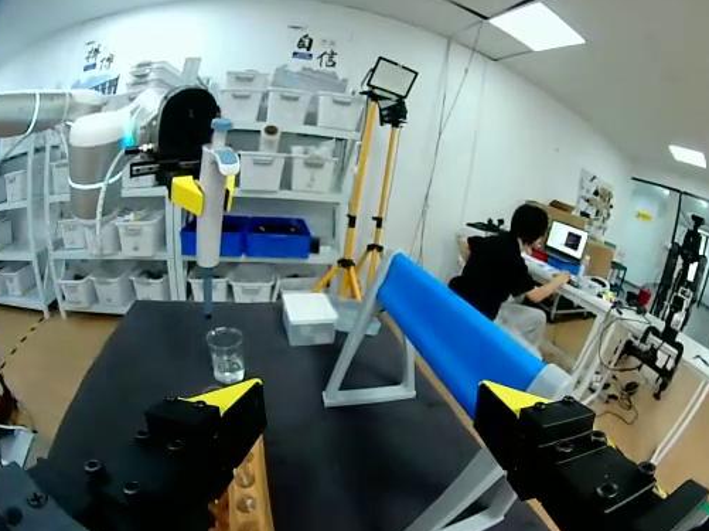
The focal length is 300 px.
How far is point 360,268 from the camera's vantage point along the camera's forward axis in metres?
2.470

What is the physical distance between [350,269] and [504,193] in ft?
6.668

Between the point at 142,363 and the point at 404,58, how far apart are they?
108.09 inches

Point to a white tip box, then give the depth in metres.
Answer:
(312, 317), 0.617 metres

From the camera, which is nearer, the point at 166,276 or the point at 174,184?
the point at 174,184

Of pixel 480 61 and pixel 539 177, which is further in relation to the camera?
pixel 539 177

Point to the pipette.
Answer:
(212,204)

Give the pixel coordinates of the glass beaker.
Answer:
(227,354)

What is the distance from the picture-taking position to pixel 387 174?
2.044 metres

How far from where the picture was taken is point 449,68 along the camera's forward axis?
2259 mm

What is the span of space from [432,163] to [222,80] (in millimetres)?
1945

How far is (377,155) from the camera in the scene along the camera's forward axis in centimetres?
235.9

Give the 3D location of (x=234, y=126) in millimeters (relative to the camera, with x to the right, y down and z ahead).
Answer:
(-728, -834, 1555)

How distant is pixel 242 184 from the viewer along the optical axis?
166.4 cm

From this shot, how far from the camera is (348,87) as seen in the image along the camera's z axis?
2133 millimetres

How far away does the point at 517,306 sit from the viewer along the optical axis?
157.1 cm

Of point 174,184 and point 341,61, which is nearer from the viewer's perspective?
point 174,184

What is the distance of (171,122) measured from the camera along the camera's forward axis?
250mm

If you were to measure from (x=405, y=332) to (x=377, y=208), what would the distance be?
226.0 centimetres

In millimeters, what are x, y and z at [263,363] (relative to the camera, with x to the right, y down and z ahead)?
(-178, 187, 541)
